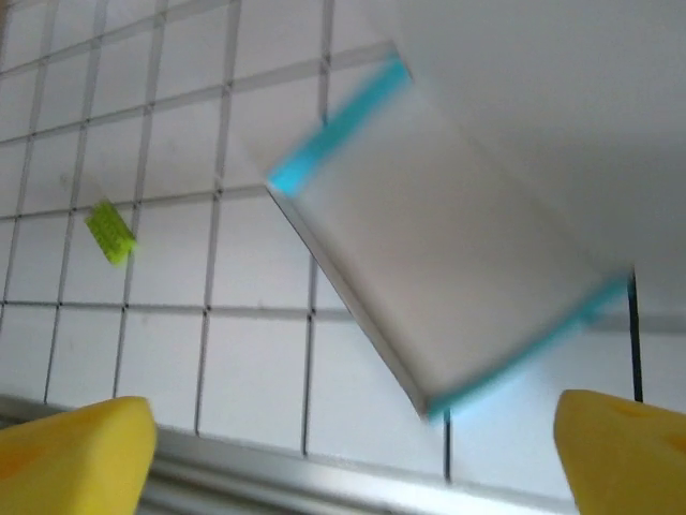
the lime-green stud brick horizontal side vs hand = left
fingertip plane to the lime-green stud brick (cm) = 31.5
